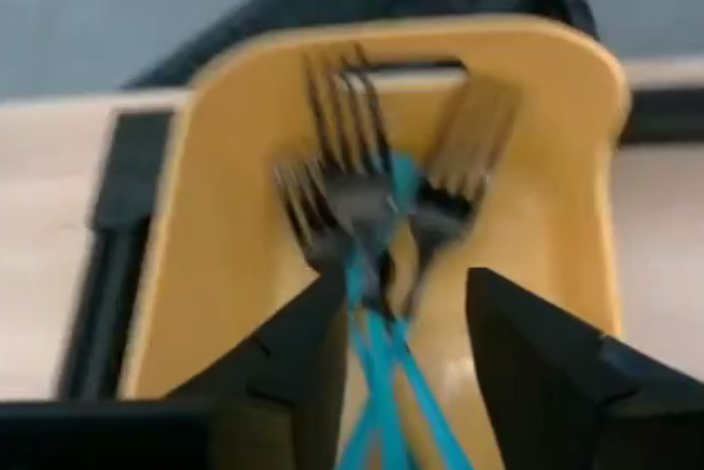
In the pointing direction, the distance still to close between the jaws and the yellow rectangular plastic tray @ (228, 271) is 8.7 cm.
For the fingers to line up with the yellow rectangular plastic tray, the hand should shift 6.0 cm to the left.
